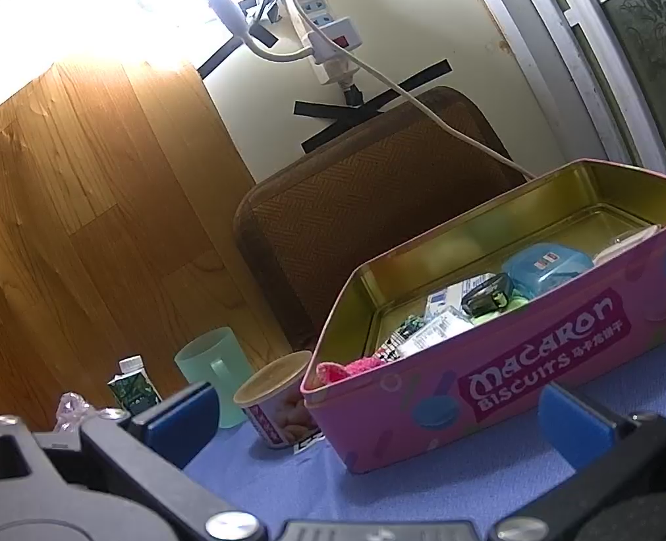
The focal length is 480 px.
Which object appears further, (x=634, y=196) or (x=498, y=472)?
(x=634, y=196)

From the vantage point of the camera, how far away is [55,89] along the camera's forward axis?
0.591 m

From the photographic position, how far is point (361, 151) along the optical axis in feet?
2.013

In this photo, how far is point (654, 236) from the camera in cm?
23.5

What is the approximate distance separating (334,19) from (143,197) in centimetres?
34.4

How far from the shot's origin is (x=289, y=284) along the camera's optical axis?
0.622m

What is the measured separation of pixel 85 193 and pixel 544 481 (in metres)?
0.638

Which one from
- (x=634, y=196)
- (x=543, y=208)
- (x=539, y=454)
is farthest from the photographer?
(x=543, y=208)

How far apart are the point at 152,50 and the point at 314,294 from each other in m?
0.403

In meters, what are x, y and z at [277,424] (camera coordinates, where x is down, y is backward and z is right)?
(0.133, -0.412, -0.049)

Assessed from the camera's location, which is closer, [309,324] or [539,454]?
[539,454]

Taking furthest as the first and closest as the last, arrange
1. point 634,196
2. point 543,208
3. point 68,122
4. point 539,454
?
point 68,122
point 543,208
point 634,196
point 539,454

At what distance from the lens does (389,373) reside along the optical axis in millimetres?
284

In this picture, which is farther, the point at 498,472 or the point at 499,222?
the point at 499,222

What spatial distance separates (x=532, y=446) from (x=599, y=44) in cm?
45.8

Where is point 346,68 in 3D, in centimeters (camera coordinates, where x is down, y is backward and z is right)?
(-25.9, -59.5, 1.4)

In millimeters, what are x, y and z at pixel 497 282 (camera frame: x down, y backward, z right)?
(10, -380, 132)

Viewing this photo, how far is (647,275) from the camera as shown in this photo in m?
0.241

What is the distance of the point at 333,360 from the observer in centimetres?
39.5

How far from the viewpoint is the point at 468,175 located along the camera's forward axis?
24.53 inches

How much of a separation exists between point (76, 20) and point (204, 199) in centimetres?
34.7

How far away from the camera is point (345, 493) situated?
0.984 ft

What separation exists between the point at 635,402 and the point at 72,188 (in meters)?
0.683
